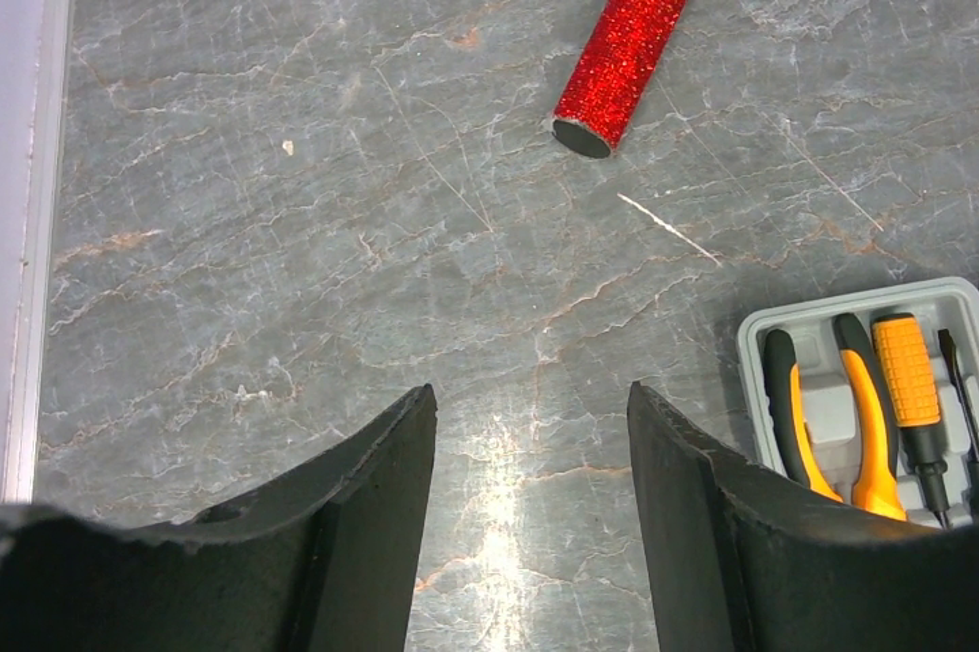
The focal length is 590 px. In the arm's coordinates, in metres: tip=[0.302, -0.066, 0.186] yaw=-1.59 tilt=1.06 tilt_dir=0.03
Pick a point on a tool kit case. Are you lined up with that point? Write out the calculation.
Tool kit case: pixel (944, 302)
Spot straight below the gripper: (565, 417)
Offset right in the picture ≈ 0.191 m
Offset up in the picture ≈ 0.056 m
Picture right, in the arm's axes = (cos(yaw), sin(yaw)) = (cos(-1.59), sin(-1.59)) = (-0.019, -1.000)
Picture up, in the arm's axes = (-sin(yaw), cos(yaw)) = (1.000, -0.019)
Move = offset right * picture right + offset up * picture up = 0.191 * (-0.019, -1.000) + 0.056 * (1.000, -0.019) = (0.052, -0.192) m
New position = tip + move = (0.302, -0.066) + (0.052, -0.192) = (0.354, -0.258) m
Distance to move = sqrt(0.052^2 + (-0.192)^2) = 0.199 m
Lined up (within 0.02 m)? 0.199 >= 0.02, so no
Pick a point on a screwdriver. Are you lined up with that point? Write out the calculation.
Screwdriver: pixel (900, 345)
Spot straight below the gripper: (565, 417)
Offset right in the picture ≈ 0.166 m
Offset up in the picture ≈ 0.033 m
Picture right, in the arm's axes = (cos(yaw), sin(yaw)) = (cos(-1.59), sin(-1.59)) = (-0.019, -1.000)
Picture up, in the arm's axes = (-sin(yaw), cos(yaw)) = (1.000, -0.019)
Move = offset right * picture right + offset up * picture up = 0.166 * (-0.019, -1.000) + 0.033 * (1.000, -0.019) = (0.030, -0.167) m
New position = tip + move = (0.302, -0.066) + (0.030, -0.167) = (0.332, -0.233) m
Distance to move = sqrt(0.030^2 + (-0.167)^2) = 0.170 m
Lined up (within 0.02 m)? 0.170 >= 0.02, so no
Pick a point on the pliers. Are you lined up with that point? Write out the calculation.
Pliers: pixel (876, 485)
Spot straight below the gripper: (565, 417)
Offset right in the picture ≈ 0.149 m
Offset up in the picture ≈ -0.034 m
Picture right, in the arm's axes = (cos(yaw), sin(yaw)) = (cos(-1.59), sin(-1.59)) = (-0.019, -1.000)
Picture up, in the arm's axes = (-sin(yaw), cos(yaw)) = (1.000, -0.019)
Move = offset right * picture right + offset up * picture up = 0.149 * (-0.019, -1.000) + (-0.034) * (1.000, -0.019) = (-0.037, -0.148) m
New position = tip + move = (0.302, -0.066) + (-0.037, -0.148) = (0.265, -0.214) m
Distance to move = sqrt((-0.037)^2 + (-0.148)^2) = 0.153 m
Lined up (within 0.02 m)? 0.153 >= 0.02, so no
